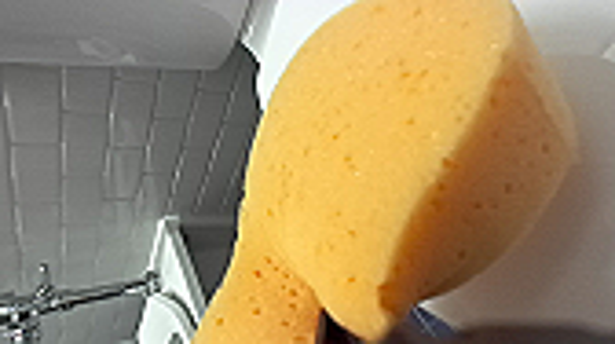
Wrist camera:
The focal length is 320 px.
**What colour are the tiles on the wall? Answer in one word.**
Grey

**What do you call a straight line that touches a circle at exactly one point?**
A tangent

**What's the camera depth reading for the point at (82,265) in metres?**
About 0.852 metres from the camera.

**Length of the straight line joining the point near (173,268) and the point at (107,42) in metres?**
It's about 0.583 metres.

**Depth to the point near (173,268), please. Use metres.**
I'd estimate 0.819 metres.

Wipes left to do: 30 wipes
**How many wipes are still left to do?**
30 wipes

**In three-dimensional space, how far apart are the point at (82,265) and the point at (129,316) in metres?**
Estimated: 0.311 metres.

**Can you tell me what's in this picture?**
A big porous sponge fills much of the view, with smooth white surfaces, a tiled wall and some shiny metal fittings behind it.

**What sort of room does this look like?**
It looks like a bathroom with tiled walls.

